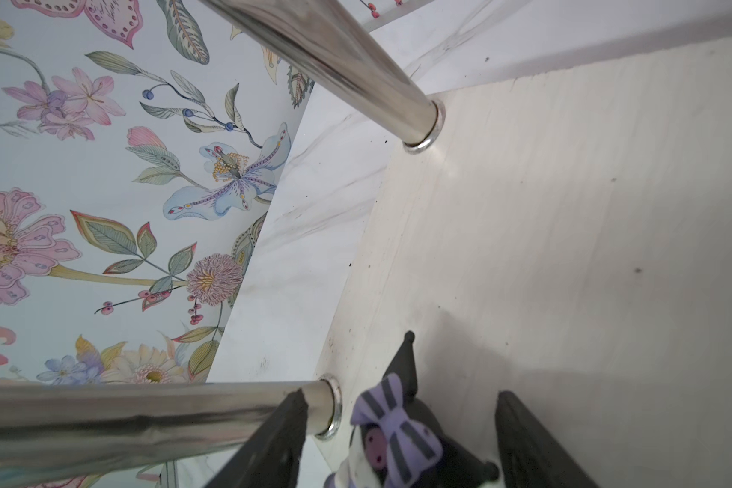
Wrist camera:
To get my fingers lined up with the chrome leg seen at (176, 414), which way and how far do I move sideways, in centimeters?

left 8.2 centimeters

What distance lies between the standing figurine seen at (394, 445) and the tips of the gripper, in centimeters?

1.2 centimeters

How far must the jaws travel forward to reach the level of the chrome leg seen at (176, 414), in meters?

0.008 meters

